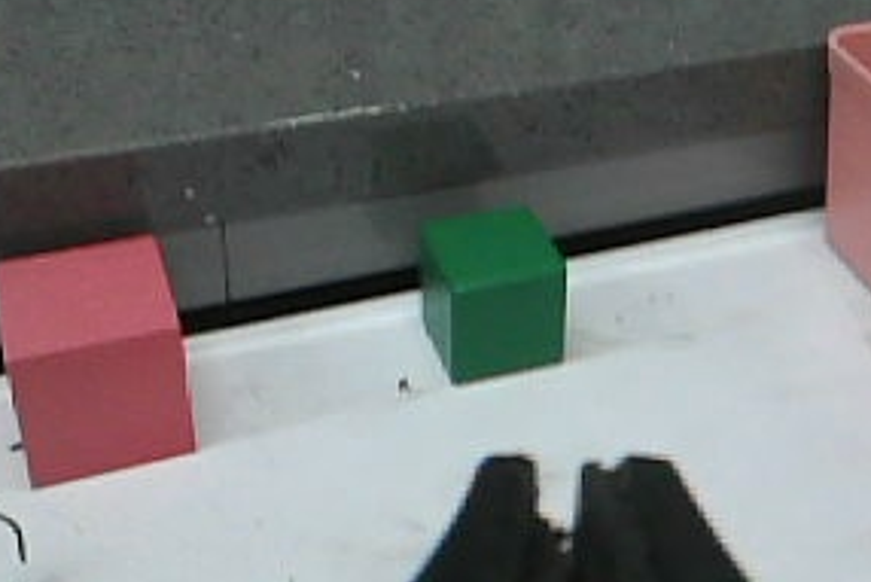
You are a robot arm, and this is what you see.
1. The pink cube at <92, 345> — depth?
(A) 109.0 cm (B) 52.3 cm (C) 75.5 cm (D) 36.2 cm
(B)
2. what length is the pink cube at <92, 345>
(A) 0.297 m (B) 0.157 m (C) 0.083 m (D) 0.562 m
(C)
